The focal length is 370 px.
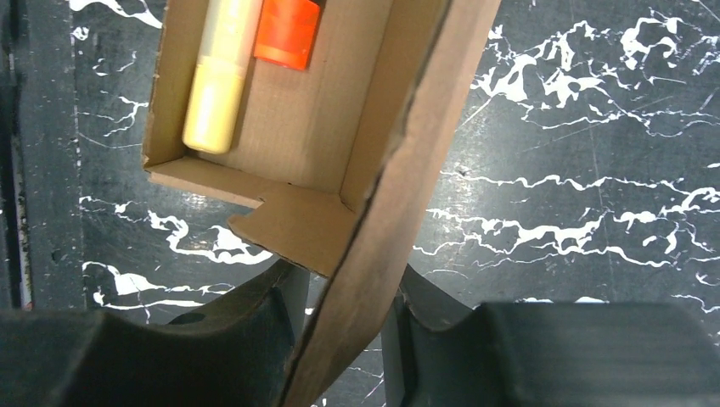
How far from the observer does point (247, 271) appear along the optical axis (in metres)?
0.23

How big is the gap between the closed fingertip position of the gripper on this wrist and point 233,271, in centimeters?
10.4

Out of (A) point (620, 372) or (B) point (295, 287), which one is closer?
(A) point (620, 372)

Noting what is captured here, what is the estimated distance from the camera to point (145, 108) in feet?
0.64

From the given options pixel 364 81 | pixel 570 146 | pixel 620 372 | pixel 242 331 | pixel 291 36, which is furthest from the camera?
pixel 570 146

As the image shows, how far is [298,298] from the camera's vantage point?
129mm

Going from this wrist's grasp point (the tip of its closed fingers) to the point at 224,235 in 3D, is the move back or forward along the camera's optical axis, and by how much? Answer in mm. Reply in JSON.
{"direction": "forward", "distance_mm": 68}

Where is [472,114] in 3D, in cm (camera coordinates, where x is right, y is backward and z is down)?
(6.8, -22.5, -5.7)

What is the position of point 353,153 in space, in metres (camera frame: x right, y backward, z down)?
(-0.004, -0.211, -0.031)

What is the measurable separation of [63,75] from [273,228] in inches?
6.05

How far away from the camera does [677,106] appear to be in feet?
0.81

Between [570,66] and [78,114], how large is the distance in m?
0.28

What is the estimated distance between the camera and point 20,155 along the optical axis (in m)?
0.19

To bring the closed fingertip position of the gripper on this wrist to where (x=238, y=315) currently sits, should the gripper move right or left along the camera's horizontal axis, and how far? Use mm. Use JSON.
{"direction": "left", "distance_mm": 17}

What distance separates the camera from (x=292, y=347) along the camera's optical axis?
0.12m

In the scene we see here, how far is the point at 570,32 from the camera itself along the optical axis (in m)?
0.22

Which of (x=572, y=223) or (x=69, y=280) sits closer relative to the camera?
(x=69, y=280)

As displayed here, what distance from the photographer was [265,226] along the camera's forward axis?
130 millimetres

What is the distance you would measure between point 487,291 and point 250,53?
212 mm

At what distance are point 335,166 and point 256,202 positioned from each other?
0.06 meters

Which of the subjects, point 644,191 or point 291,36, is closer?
point 291,36

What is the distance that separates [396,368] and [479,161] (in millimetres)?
170

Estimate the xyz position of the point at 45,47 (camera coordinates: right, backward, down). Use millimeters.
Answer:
(-159, -183, -80)

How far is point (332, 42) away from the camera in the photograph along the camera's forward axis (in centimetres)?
19.8

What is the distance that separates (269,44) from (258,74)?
0.068ft

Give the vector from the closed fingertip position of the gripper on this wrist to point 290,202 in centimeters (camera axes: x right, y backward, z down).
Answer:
(-2.5, -2.4, -2.0)

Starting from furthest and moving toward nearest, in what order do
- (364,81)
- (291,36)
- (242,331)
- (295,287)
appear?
1. (364,81)
2. (291,36)
3. (295,287)
4. (242,331)
